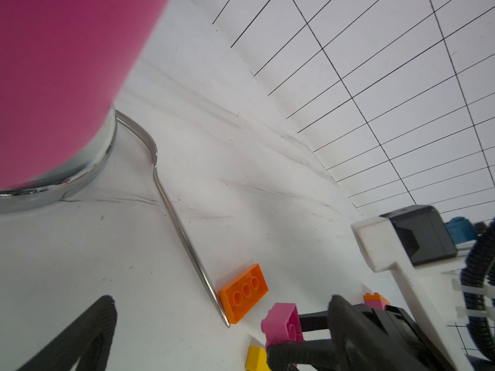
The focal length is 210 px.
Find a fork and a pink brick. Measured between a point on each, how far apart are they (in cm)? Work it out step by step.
Fork: at (169, 206), depth ≈ 20.5 cm
Pink brick: at (281, 321), depth ≈ 16.0 cm
Offset across the image ≈ 12.4 cm
Depth offset = 20.5 - 16.0 = 4.5 cm
Straight-line distance = √(offset across the image² + depth offset²) = √(12.4² + 4.5²) = 13.2 cm
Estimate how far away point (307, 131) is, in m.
0.550
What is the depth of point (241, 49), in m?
0.467
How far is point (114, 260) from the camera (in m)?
0.159
